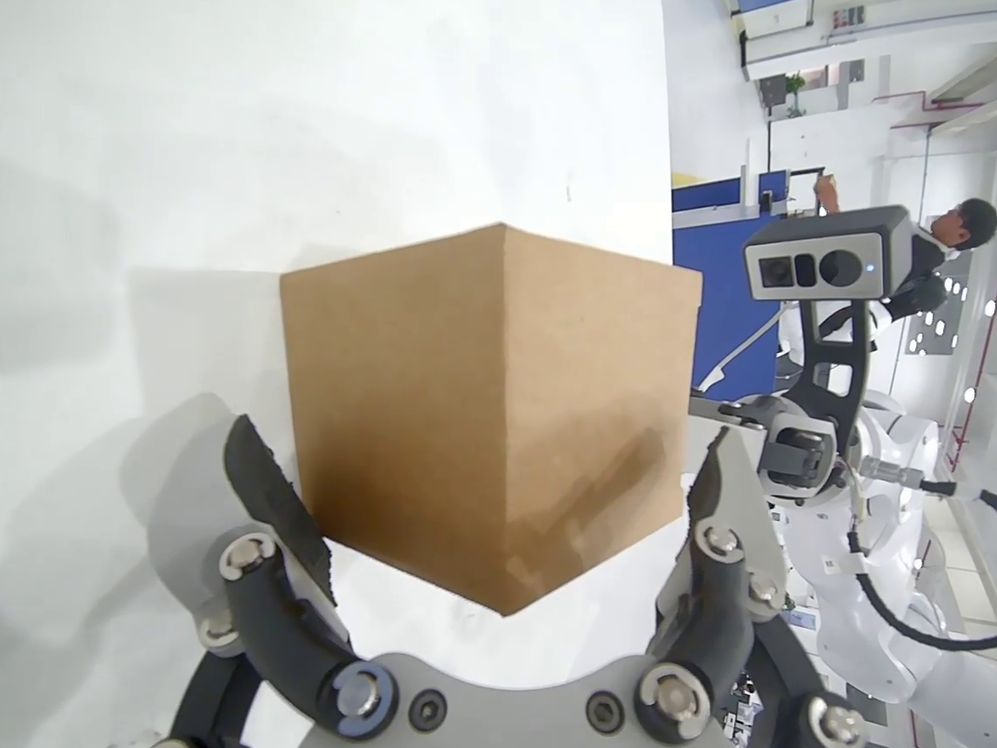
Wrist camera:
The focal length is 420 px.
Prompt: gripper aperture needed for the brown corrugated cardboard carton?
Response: around 8.1 centimetres

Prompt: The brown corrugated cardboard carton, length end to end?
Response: around 12.7 centimetres

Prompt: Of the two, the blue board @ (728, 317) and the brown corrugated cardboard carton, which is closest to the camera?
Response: the brown corrugated cardboard carton

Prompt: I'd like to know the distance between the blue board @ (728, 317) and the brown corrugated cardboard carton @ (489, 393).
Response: around 111.4 centimetres

